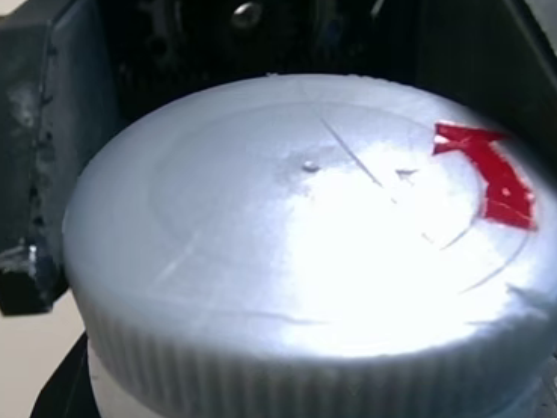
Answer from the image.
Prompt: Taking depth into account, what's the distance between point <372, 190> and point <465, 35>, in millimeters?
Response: I'd say 46 millimeters.

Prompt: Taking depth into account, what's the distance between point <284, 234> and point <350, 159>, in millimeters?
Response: I'd say 17 millimeters.

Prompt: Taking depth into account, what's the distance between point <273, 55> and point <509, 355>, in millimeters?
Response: I'd say 89 millimeters.

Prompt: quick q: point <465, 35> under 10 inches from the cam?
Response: Yes.

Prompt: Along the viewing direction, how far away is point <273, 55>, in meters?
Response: Looks like 0.130 meters.

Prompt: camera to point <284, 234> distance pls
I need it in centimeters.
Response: Approximately 6.6 centimeters.

